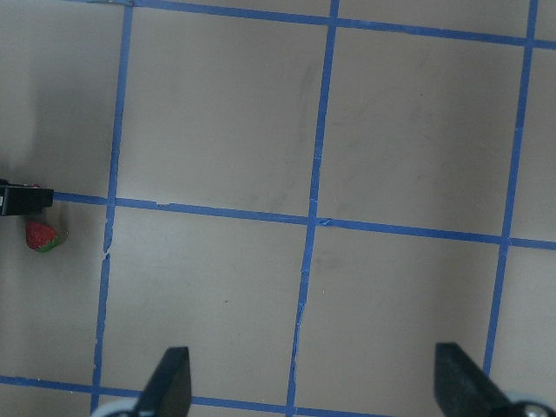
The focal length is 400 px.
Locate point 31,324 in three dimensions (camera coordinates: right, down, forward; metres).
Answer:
(-0.305, 0.141, 0.495)

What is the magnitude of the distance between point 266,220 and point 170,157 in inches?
5.37

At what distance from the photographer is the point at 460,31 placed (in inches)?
18.58

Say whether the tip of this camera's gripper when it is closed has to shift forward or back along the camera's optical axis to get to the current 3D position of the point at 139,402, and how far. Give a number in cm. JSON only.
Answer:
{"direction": "back", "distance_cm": 4.9}

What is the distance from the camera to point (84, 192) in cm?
48.5

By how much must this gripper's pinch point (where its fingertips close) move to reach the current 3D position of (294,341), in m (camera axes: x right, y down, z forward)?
(0.006, 0.104, 0.335)

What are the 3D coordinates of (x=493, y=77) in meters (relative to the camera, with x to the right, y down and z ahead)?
(0.253, -0.156, 0.475)

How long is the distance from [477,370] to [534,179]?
0.444 metres

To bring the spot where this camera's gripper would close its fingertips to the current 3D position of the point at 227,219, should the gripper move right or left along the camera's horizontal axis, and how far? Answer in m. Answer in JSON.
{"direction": "left", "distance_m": 0.075}

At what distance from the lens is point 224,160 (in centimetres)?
48.2

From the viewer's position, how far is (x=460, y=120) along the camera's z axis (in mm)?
478

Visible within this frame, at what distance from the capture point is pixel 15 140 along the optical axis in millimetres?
482

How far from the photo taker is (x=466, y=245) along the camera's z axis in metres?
0.488

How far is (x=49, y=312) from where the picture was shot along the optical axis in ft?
1.619

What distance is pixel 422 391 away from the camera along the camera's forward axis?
498 mm

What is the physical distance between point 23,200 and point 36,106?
14.0 centimetres

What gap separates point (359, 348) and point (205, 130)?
324 millimetres

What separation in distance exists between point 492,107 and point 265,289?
347 millimetres

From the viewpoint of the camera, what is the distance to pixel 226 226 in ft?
1.598

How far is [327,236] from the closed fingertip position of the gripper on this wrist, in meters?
0.331

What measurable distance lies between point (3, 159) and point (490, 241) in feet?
1.953

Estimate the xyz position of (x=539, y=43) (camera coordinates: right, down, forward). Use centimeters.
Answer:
(30.7, -19.7, 47.2)
